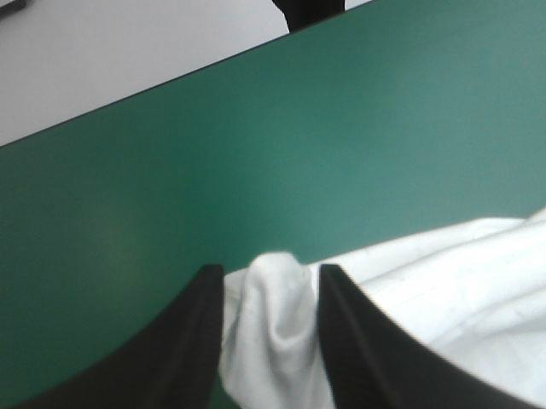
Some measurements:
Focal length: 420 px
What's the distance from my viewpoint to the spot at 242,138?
29.3 cm.
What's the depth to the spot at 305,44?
31.7 cm.
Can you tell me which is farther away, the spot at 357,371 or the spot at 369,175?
The spot at 369,175.
